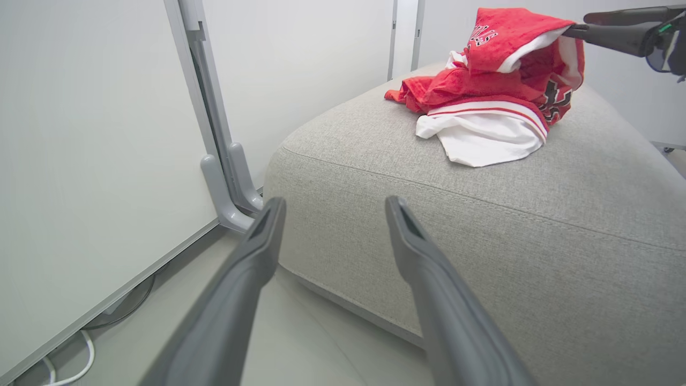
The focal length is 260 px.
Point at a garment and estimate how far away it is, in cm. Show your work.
Position in the image: (494, 101)
Endpoints: (466, 46), (547, 136)
Apparent span = √((547 − 466)² + (136 − 46)²) = 121 px
Physical span ≈ 13.9 cm
Distance = focal length × physical span / apparent span = 260 × 13.9 / 121 = 29.9 cm
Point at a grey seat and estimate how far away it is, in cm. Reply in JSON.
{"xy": [556, 225], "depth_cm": 23.5}
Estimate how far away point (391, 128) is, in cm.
36.9
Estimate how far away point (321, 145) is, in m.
0.371
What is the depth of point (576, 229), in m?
0.229
